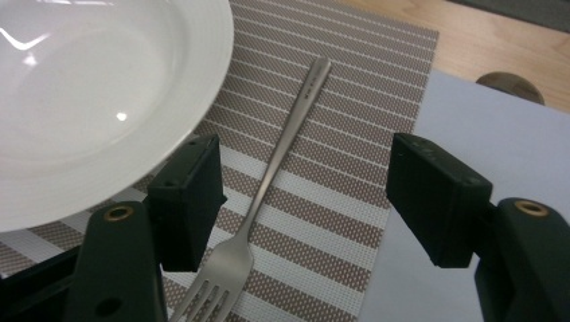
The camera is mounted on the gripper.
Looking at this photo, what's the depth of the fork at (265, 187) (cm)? 16.6 cm
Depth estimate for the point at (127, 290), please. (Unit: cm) 5.0 cm
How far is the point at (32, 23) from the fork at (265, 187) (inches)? 8.2 in
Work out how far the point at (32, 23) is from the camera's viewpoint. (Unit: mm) 208 mm
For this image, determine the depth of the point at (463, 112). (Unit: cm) 18.8 cm
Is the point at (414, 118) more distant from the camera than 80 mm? Yes
